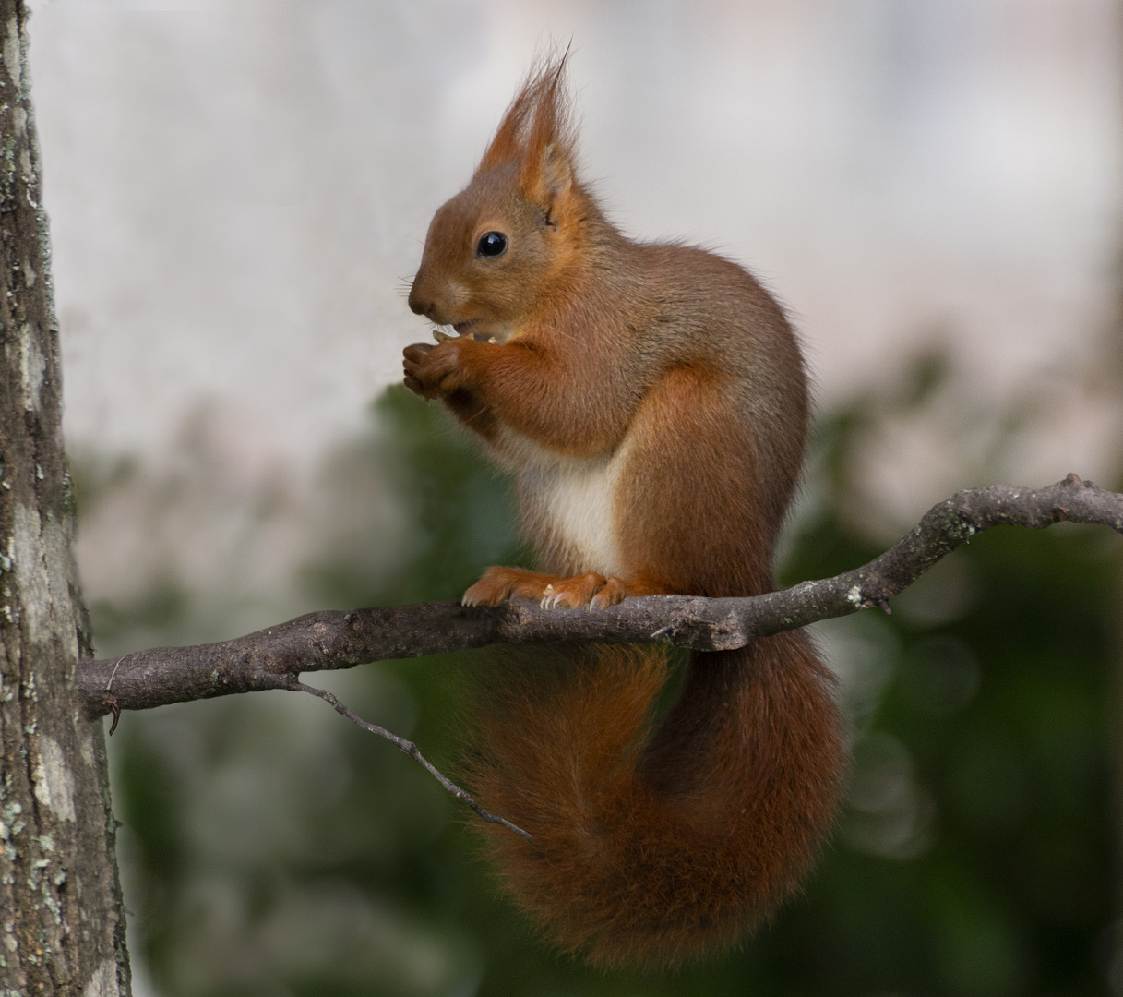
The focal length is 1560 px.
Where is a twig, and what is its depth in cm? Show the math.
Location: (409, 752)
Endpoints: (294, 680), (532, 840)
Size in the image = √((532 − 294)² + (840 − 680)²) = 287 px
True size ≈ 8.9 cm
Distance = focal length × true size / size in the image = 1560 × 8.9 / 287 = 48.4 cm
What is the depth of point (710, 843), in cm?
58.6
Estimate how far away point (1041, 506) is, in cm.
43.2
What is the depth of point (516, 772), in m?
0.58
